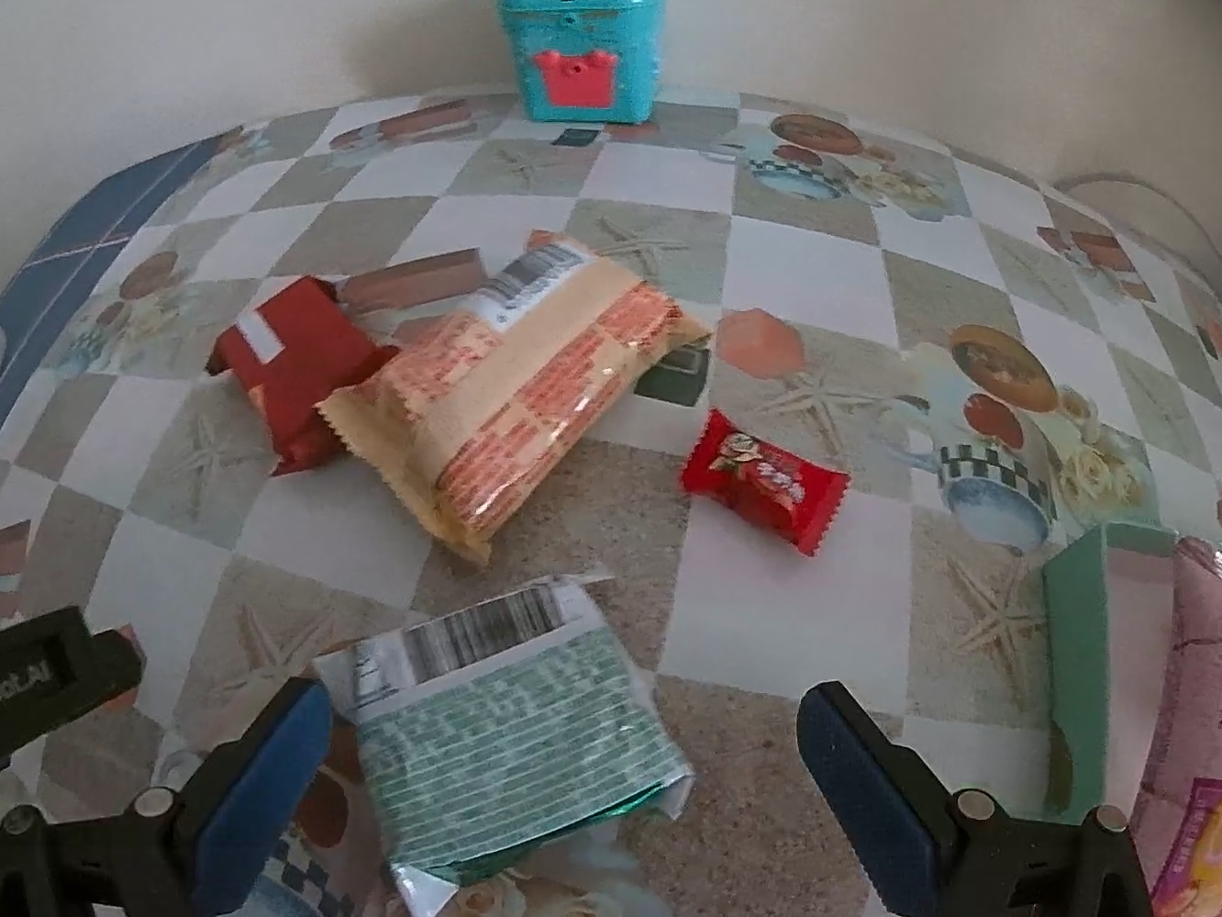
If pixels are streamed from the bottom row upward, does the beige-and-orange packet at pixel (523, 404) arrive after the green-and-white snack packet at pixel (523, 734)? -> Yes.
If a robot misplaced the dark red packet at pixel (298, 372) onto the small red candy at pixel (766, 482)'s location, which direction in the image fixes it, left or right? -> Left.
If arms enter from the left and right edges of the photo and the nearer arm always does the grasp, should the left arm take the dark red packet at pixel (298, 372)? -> Yes.
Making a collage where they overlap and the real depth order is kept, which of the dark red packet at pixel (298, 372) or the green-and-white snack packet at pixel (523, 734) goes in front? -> The green-and-white snack packet.
